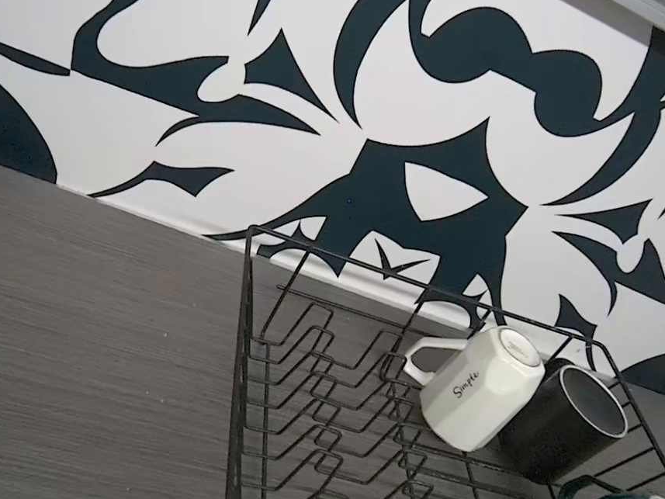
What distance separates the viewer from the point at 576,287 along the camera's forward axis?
790 mm

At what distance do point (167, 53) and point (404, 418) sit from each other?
44.8 cm

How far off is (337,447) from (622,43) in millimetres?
488

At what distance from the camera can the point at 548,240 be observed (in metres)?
0.738

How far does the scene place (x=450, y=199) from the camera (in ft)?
2.251

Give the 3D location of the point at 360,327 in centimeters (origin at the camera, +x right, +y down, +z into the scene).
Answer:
(3.3, 9.4, 66.4)

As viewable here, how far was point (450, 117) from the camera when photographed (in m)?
0.625

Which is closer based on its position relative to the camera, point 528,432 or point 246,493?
point 246,493

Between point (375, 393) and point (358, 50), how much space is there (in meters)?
0.346

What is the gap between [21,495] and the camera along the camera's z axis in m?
0.346

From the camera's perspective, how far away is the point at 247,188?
2.137 ft

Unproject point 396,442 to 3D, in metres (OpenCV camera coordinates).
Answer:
(0.065, 0.188, 0.535)

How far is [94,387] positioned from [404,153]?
1.391 ft

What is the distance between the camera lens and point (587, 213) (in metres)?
0.716

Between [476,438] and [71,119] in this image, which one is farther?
[71,119]

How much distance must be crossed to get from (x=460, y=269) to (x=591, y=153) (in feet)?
0.665

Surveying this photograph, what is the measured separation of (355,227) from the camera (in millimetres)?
698

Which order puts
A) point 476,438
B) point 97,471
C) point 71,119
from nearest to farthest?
1. point 97,471
2. point 476,438
3. point 71,119

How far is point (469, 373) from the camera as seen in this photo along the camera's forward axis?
0.523 metres

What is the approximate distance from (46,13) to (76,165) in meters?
0.160

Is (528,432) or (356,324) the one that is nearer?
(528,432)

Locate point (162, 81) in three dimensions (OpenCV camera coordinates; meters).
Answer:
(-0.187, -0.171, 0.566)

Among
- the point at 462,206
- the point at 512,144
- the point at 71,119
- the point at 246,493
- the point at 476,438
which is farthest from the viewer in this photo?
the point at 462,206
